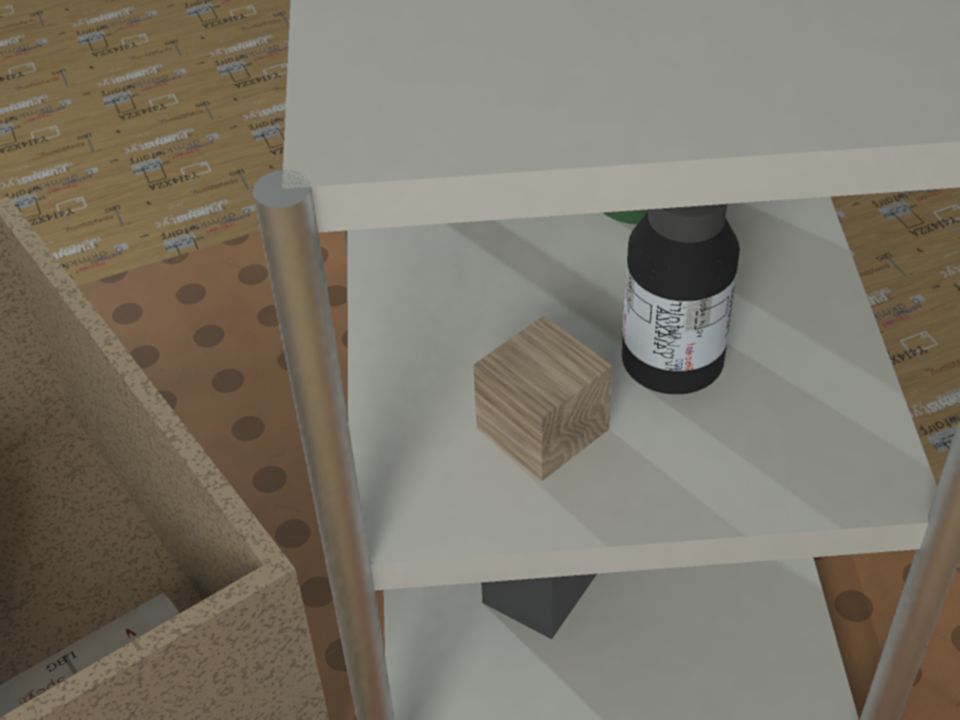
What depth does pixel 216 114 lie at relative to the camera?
232.1cm

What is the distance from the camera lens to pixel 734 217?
66.4 cm

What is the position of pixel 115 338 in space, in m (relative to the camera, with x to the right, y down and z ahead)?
(-0.175, -0.010, 0.671)

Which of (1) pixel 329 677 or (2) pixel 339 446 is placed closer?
(2) pixel 339 446

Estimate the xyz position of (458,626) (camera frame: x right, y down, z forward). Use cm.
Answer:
(-1.1, 14.0, 73.3)

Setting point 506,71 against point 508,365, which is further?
point 508,365

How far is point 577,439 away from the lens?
562 millimetres

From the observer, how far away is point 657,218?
536 millimetres

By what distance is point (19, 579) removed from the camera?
78.0 centimetres

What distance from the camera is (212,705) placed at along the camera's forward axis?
600mm

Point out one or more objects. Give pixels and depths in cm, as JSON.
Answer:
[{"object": "bottle", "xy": [679, 297], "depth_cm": 54.7}]

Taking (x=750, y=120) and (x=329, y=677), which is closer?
(x=750, y=120)

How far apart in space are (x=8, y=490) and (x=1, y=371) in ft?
0.241

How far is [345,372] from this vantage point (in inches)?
34.77

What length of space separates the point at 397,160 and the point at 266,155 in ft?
6.179

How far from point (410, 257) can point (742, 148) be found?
0.272 meters

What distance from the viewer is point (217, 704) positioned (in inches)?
23.70

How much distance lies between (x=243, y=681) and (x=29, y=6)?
223.3 cm
